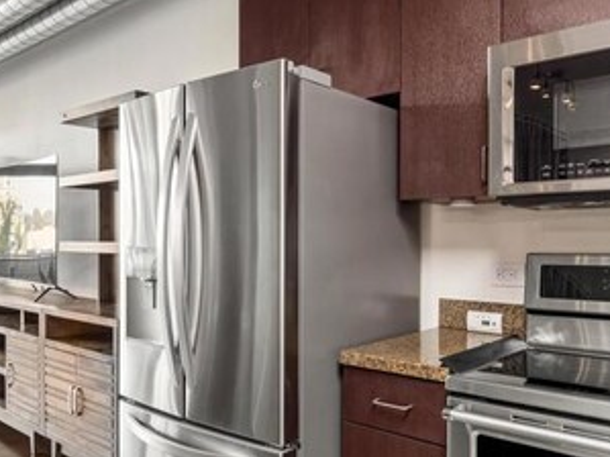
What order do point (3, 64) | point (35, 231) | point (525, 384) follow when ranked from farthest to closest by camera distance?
point (3, 64)
point (35, 231)
point (525, 384)

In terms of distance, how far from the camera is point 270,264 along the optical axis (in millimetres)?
1723

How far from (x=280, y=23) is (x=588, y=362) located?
1.76m

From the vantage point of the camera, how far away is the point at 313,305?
1.78 m

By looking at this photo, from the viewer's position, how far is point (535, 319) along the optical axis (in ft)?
6.45

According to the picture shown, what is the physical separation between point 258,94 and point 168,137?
41 cm

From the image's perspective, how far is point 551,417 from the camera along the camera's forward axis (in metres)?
1.43

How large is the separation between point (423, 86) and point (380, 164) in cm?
30

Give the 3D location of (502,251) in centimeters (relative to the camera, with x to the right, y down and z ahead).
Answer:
(73, 9, 219)

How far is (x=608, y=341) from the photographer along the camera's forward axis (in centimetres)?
182

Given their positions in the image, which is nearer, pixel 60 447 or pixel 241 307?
pixel 241 307

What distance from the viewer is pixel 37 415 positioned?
11.3 ft

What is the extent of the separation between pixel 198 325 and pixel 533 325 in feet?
3.66

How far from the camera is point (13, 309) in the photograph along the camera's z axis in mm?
4123

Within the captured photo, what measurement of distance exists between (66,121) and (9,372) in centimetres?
169

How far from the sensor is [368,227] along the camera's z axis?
6.71 feet

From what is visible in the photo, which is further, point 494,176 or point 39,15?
point 39,15

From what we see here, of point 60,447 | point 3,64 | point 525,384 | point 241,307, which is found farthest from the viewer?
point 3,64

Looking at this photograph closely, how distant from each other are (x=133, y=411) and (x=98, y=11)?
8.12 ft

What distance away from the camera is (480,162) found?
6.29 ft

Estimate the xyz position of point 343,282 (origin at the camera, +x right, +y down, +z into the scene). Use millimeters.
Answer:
(124, 181, 1918)

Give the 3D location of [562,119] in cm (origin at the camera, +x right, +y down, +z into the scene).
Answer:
(74, -31, 173)

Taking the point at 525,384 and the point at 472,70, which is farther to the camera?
the point at 472,70
